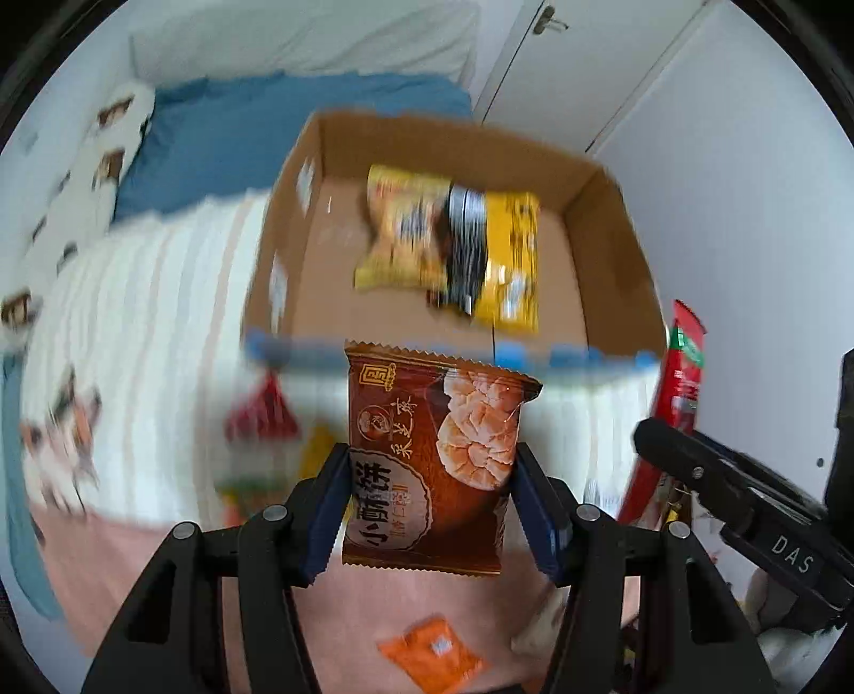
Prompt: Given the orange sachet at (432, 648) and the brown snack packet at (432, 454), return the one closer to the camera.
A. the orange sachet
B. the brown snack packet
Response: B

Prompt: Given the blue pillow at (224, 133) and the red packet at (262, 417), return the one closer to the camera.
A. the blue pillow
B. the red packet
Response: B

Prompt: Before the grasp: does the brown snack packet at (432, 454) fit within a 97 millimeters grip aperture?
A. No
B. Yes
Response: B

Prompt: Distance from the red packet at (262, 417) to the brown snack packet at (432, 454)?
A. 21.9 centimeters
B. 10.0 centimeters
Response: A

